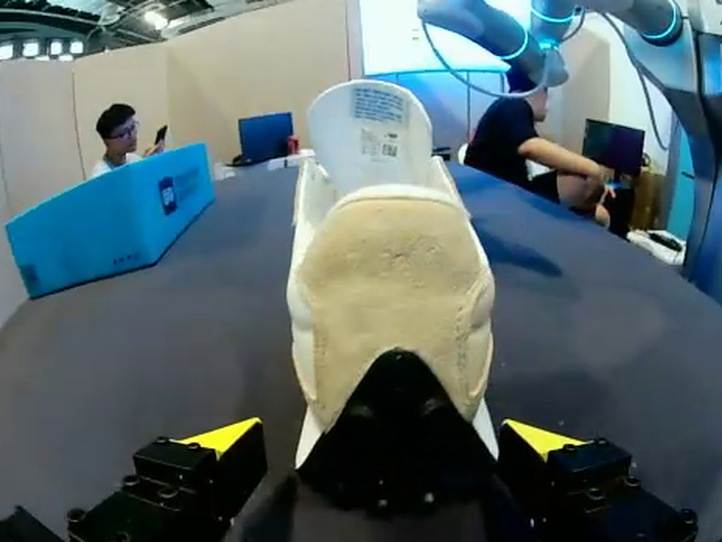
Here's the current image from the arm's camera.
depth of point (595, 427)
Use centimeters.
13.0 centimeters
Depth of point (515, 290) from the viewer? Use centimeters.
26.1 centimeters
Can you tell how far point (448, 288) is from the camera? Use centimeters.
8.2 centimeters
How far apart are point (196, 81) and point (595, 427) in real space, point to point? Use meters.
2.801 meters
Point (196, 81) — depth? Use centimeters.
199.6 centimeters
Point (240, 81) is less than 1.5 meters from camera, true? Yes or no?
No
